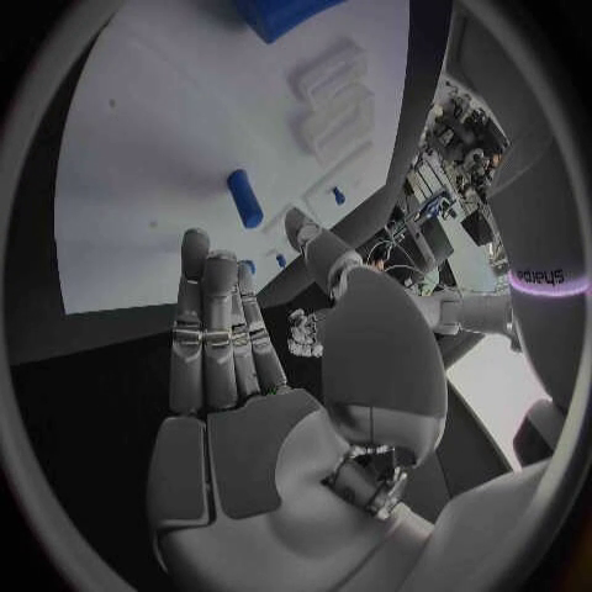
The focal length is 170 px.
Operator: I'm trying to figure out how much farther back pixel x=254, y=234 is than pixel x=156, y=237. Any idea?
Robot: 9.7 cm
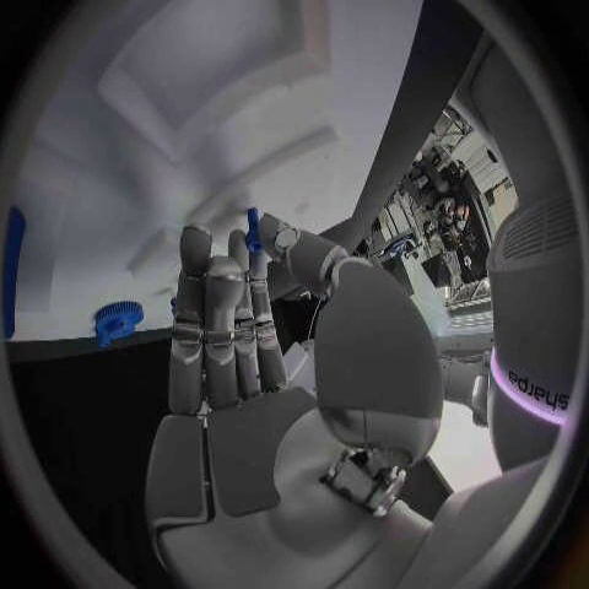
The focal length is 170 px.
Operator: I'm trying to figure out how much farther back pixel x=144, y=242 is than pixel x=242, y=123. Any idea?
Robot: 2.6 cm
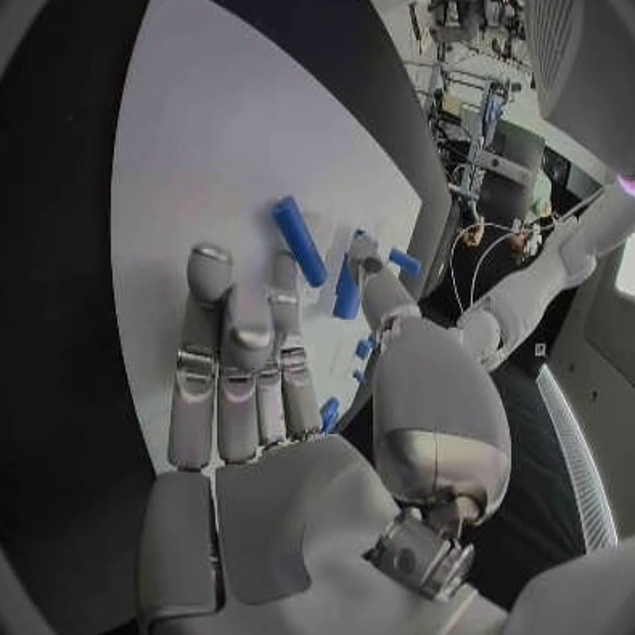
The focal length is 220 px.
Operator: I'm trying to figure out how much farther back the long blue block at x=299, y=241 is than the board at x=209, y=145. Any idea?
Robot: 4.5 cm
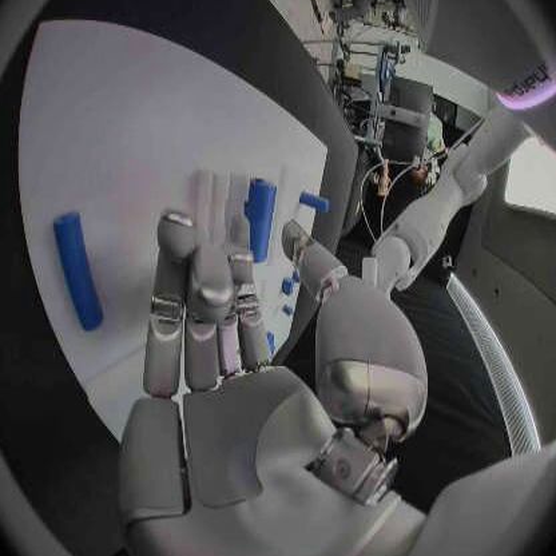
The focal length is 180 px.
Operator: I'm trying to figure out how much farther back pixel x=429, y=317 is than pixel x=278, y=259. Any idea?
Robot: 126.6 cm
